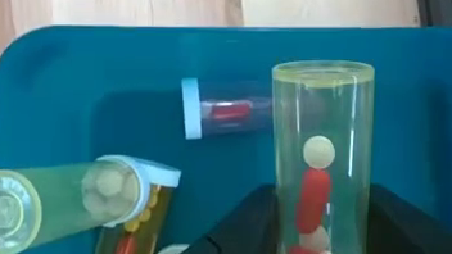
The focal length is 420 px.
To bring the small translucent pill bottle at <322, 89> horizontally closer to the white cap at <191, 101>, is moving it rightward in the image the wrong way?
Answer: Yes.
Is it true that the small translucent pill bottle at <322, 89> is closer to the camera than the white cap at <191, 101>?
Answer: Yes.
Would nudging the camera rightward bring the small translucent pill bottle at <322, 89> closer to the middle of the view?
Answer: Yes.
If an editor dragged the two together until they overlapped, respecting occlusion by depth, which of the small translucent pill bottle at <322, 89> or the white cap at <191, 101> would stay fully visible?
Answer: The small translucent pill bottle.
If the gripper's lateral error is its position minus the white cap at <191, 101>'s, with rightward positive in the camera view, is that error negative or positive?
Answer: Positive.
